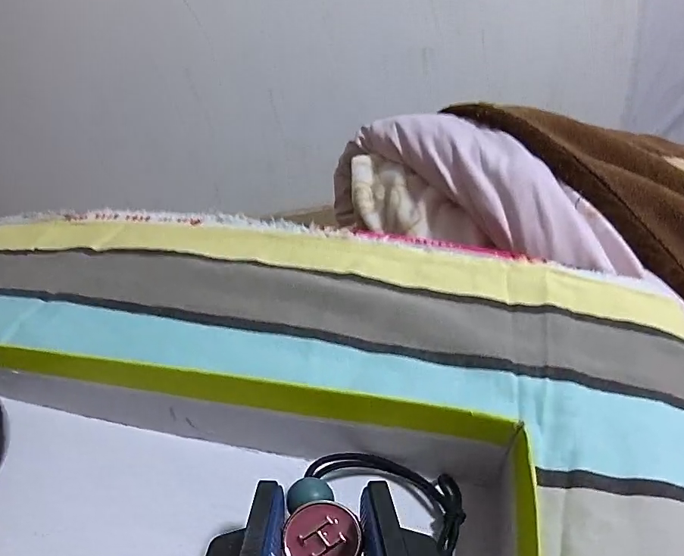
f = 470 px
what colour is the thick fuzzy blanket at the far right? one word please brown
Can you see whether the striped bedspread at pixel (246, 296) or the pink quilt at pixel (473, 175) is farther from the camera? The pink quilt.
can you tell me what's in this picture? a gripper is at a black cord hair tie with a round letter h charm and a bead, inside a white box with lime green edges, with folded bedding and a pale wall behind.
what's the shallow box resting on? it's sitting on a striped cloth that looks like a bedspread.
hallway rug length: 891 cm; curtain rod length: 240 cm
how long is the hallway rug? 891 cm
